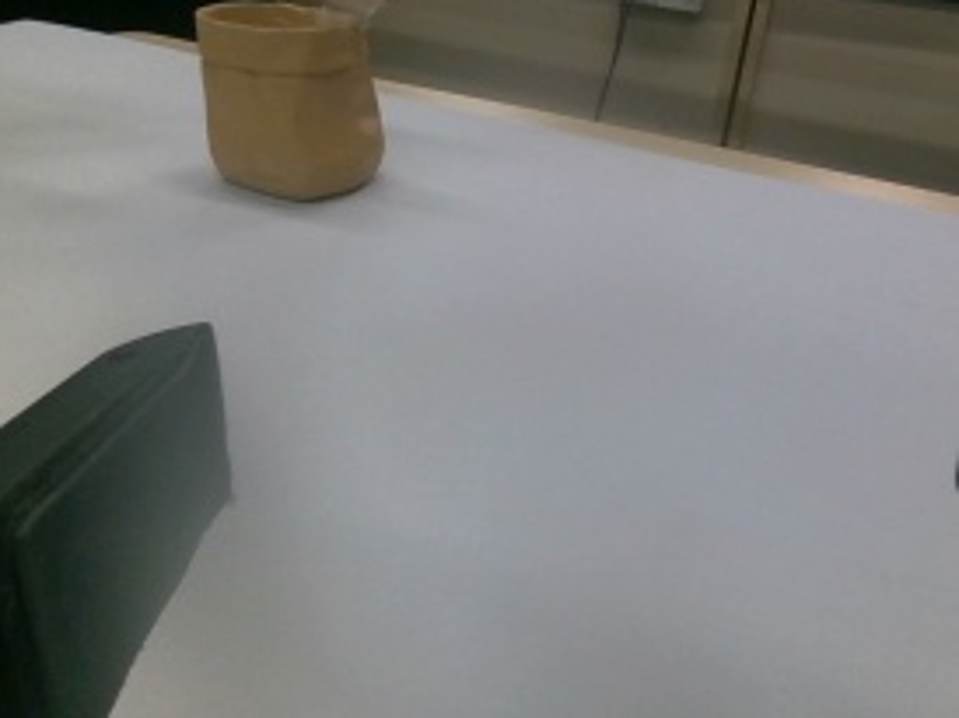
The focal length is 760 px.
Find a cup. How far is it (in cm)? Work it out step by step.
Location: (288, 96)
Endpoints: (204, 77), (369, 77)
Size in pixels = 369 - 204 = 165 px
True size ≈ 7.4 cm
Distance = focal length · true size / size in pixels = 760 · 7.4 / 165 = 34.1 cm
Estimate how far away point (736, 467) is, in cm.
22.1
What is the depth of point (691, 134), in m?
1.556
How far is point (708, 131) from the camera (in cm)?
154.1
